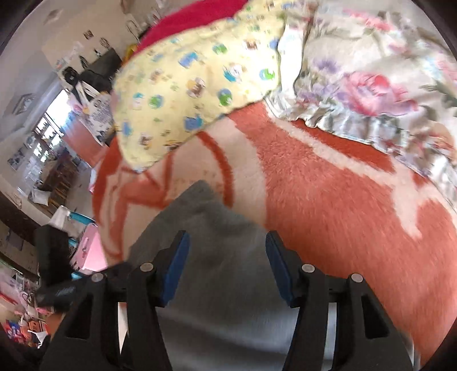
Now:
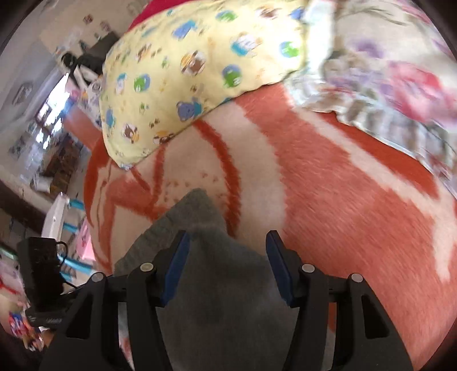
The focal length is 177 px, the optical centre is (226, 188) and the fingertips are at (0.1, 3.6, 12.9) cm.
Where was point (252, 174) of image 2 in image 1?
[241, 168]
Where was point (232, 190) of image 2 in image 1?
[227, 181]
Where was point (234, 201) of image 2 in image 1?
[228, 189]
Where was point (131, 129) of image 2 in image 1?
[146, 138]
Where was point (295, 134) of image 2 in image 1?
[273, 137]
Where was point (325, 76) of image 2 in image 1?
[295, 92]
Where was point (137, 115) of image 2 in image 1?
[151, 127]
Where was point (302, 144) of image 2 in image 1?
[277, 144]
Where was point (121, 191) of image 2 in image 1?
[134, 190]
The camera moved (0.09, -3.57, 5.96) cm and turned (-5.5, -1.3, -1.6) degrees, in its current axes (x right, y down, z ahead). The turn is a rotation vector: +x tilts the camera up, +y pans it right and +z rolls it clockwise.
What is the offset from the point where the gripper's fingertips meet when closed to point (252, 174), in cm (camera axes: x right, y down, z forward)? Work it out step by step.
Same point in image 1: (241, 168)
Lens distortion: small
Corrected for the turn = (241, 168) rotated by (5.5, 1.3, 1.6) degrees = (246, 151)
Disparity in y = 151 − 174 = -23 px
Pixels from centre = 151 − 188 = -37 px
Depth = (focal length × move down − pixels from centre × move ahead) ÷ disparity = (177 × (-3.57) − (-37) × 5.96) ÷ (-23) = (-631.89 − (-220.52)) ÷ (-23) = -411.37 ÷ (-23) = 17.9 cm
Right of the camera = (x − centre x) × depth ÷ focal length = (252 − 226) × 17.9 ÷ 177 = 2.6 cm
Down from the camera = (y − centre y) × depth ÷ focal length = (174 − 188) × 17.9 ÷ 177 = -1.4 cm
Offset = (right, down, depth) − fingertips = (2.6, -1.4, 17.9) − (0.1, 3.6, 12.9) = (2.5, -5.0, 5.0) cm
Between the fingers? no
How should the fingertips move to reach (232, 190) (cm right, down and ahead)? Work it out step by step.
Same point in image 1: (227, 181)
Lens distortion: small
Corrected for the turn = (227, 181) rotated by (5.5, 1.3, 1.6) degrees = (231, 164)
Disparity in y = 164 − 190 = -26 px
Pixels from centre = 164 − 188 = -24 px
Depth = (focal length × move down − pixels from centre × move ahead) ÷ disparity = (177 × (-3.57) − (-24) × 5.96) ÷ (-26) = (-631.89 − (-143.04)) ÷ (-26) = -488.85 ÷ (-26) = 18.8 cm
Right of the camera = (x − centre x) × depth ÷ focal length = (232 − 226) × 18.8 ÷ 177 = 0.6 cm
Down from the camera = (y − centre y) × depth ÷ focal length = (190 − 188) × 18.8 ÷ 177 = 0.2 cm
Offset = (right, down, depth) − fingertips = (0.6, 0.2, 18.8) − (0.1, 3.6, 12.9) = (0.5, -3.4, 5.9) cm
Between the fingers? no
